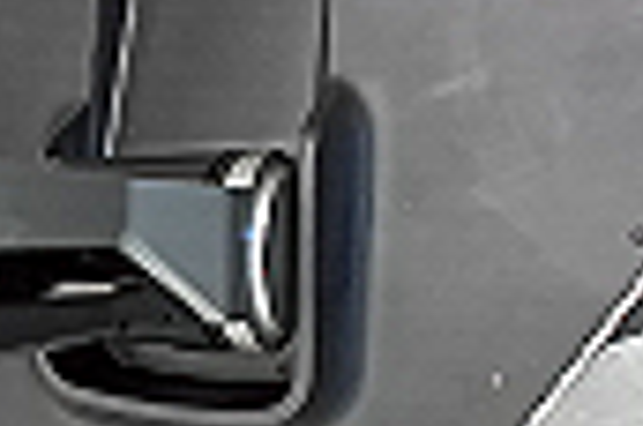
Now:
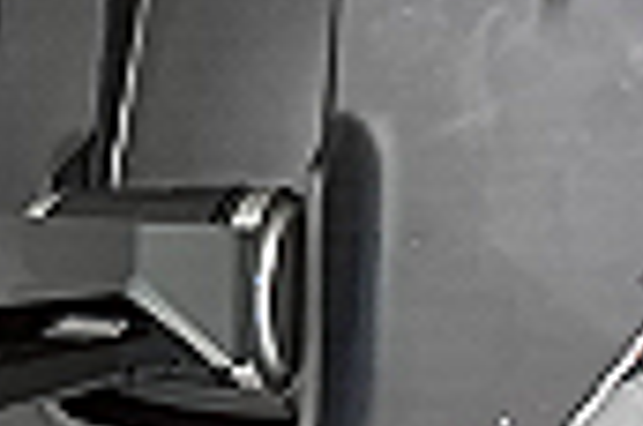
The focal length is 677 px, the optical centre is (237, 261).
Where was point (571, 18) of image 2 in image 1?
out of view
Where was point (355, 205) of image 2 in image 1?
[347, 168]
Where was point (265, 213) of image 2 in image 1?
[257, 174]
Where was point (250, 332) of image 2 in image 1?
[243, 291]
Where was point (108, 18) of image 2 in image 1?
out of view
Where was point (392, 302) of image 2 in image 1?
[385, 263]
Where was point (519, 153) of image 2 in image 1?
[511, 113]
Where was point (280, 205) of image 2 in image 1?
[272, 167]
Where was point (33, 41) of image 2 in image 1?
[27, 12]
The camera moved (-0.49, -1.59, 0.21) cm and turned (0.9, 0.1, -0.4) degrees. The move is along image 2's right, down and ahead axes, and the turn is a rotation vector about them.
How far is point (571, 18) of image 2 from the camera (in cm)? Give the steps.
Match in image 1: out of view, so can't triangulate
Depth by eye: about 39.0 cm
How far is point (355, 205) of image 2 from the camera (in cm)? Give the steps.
Match in image 1: (347, 168)
Lens distortion: small
With the camera's turn undone = (347, 168) rotated by (-0.9, -0.1, 0.4) degrees = (346, 180)
Shift in y = 180 - 205 = -25 px
Pixels from centre = 180 - 261 = -81 px
Depth = (focal length * move down - pixels from centre * move ahead) / shift = (677 * (-1.59) - (-81) * 0.21) / (-25) = (-1076.43 - (-17.01)) / (-25) = -1059.42 / (-25) = 42.4 cm
